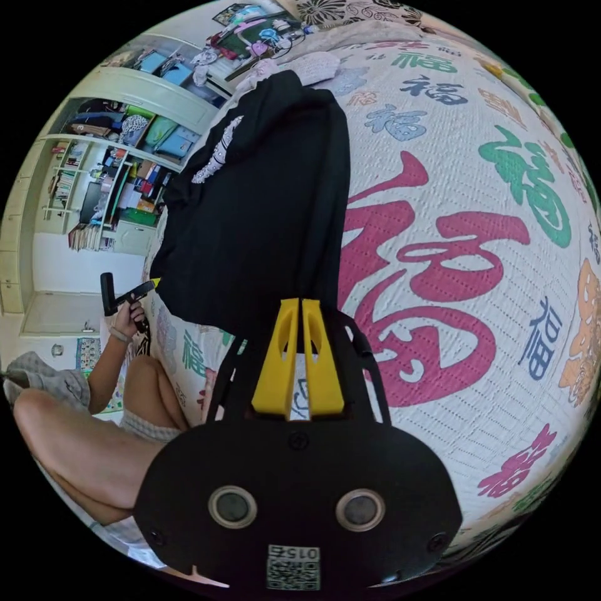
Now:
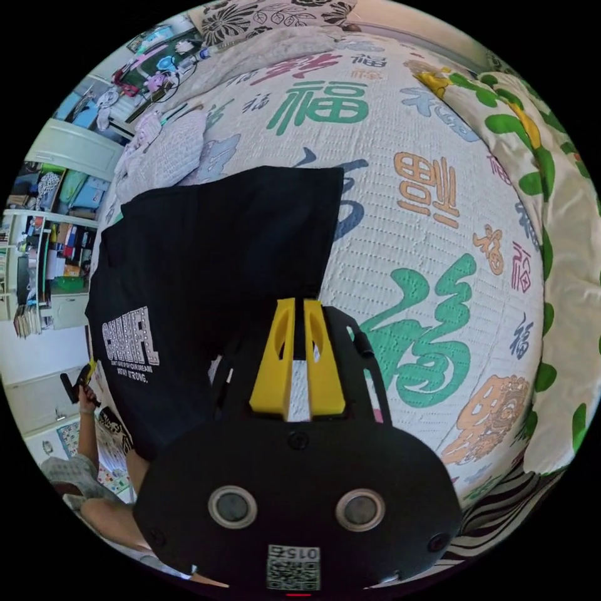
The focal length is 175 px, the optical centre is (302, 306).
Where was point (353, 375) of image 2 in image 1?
on the gripper
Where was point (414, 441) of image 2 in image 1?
on the gripper
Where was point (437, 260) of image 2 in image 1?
out of view
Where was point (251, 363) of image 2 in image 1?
on the gripper
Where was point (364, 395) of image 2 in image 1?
on the gripper
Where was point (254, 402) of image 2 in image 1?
on the gripper
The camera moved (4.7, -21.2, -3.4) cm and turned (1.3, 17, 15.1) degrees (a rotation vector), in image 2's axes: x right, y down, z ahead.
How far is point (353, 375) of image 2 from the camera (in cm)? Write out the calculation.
In image 1: it moves with the camera, so can't triangulate
Estimated depth ≈ 6.9 cm
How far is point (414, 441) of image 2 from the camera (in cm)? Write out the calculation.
In image 1: it moves with the camera, so can't triangulate
Estimated depth ≈ 4.1 cm
